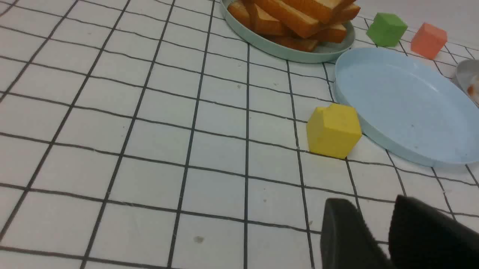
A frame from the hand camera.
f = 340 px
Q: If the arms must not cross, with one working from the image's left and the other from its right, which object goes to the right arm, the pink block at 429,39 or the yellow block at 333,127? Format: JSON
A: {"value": "the pink block"}
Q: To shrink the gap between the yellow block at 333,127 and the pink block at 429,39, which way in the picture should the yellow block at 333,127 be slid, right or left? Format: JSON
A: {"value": "right"}
